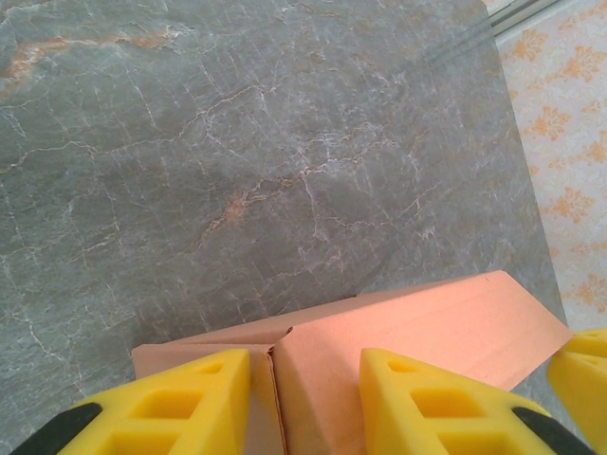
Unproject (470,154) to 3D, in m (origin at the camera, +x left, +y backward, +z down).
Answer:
(-0.208, -0.449, -0.089)

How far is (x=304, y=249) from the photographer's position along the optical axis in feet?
0.788

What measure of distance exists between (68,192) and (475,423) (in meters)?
0.167

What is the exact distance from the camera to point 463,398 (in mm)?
69

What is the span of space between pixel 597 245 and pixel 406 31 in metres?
0.458

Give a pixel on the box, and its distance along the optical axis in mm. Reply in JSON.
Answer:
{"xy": [417, 327], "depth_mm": 119}

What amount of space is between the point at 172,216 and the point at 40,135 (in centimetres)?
6.4

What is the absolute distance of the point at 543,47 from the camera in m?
0.624

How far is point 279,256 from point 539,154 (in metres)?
0.604

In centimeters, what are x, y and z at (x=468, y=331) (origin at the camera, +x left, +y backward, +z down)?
(-6.0, -13.2, 3.7)

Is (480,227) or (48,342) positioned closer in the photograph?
(48,342)

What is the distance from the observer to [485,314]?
145 mm

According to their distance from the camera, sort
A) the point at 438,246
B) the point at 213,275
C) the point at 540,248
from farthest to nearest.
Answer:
the point at 540,248, the point at 438,246, the point at 213,275

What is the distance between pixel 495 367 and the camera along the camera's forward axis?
127 millimetres

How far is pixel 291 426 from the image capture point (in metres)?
0.085

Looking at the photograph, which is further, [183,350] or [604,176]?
[604,176]

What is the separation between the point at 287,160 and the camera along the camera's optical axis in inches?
9.70

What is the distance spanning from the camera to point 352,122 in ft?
0.993
